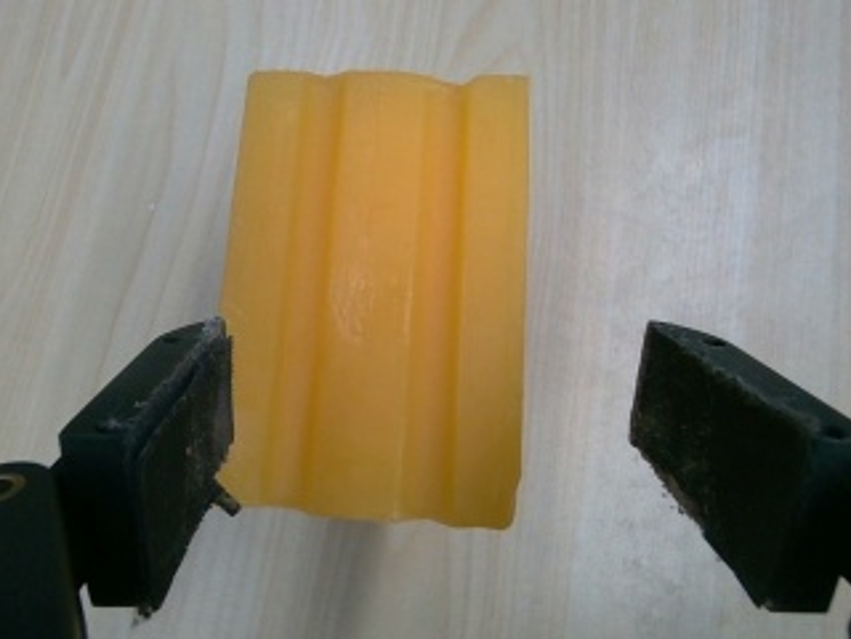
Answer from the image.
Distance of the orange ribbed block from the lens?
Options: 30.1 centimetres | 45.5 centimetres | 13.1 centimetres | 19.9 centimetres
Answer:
13.1 centimetres
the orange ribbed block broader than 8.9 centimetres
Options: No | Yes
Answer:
No
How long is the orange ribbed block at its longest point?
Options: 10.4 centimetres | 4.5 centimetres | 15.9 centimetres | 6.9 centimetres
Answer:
10.4 centimetres
